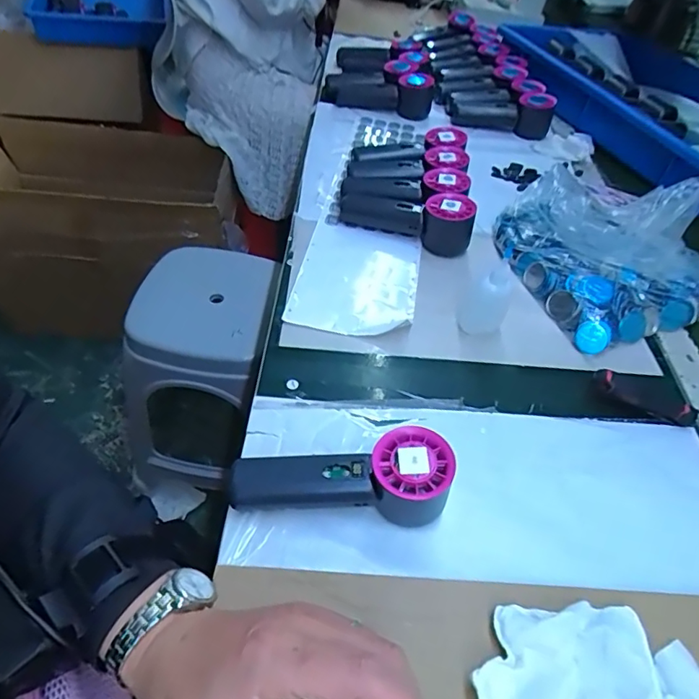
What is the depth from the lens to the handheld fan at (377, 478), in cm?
37.0
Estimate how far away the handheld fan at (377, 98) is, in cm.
85.0
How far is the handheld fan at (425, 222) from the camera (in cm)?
60.6
